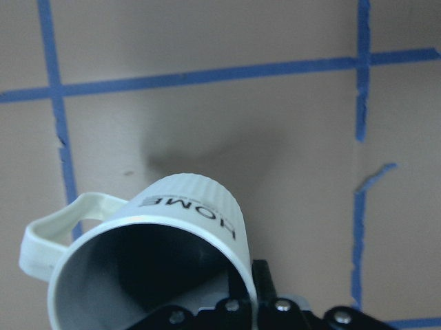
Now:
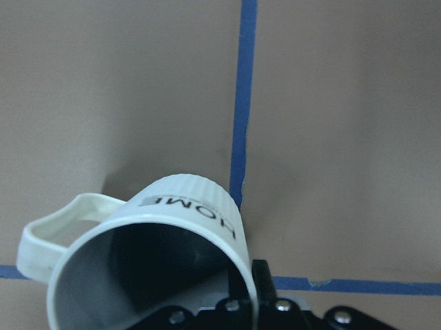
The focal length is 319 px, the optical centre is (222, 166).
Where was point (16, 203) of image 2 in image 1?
[164, 10]
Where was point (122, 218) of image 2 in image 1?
moved
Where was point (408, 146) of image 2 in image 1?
out of view
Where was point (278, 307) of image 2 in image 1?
on the gripper
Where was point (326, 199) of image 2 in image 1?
out of view
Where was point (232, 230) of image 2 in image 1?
moved
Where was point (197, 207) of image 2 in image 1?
moved
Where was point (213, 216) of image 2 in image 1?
moved
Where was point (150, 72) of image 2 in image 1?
out of view
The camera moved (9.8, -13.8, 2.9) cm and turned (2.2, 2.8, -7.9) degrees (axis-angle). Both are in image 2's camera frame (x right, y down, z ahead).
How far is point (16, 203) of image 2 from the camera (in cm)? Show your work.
Match in image 1: (164, 10)
Lens distortion: small
With the camera's turn undone = (164, 10) rotated by (-2.2, -2.8, 7.9) degrees = (170, 16)
Disparity in y = 16 - 203 = -187 px
Pixels from centre = 16 - 166 = -150 px
Depth = (focal length * move down - pixels from centre * move ahead) / disparity = (319 * (-13.8) - (-150) * 2.9) / (-187) = (-4402.2 - (-435)) / (-187) = -3967.2 / (-187) = 21.2 cm
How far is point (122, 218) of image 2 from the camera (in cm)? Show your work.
Match in image 1: it moved, so can't triangulate
Estimated depth: about 12.0 cm
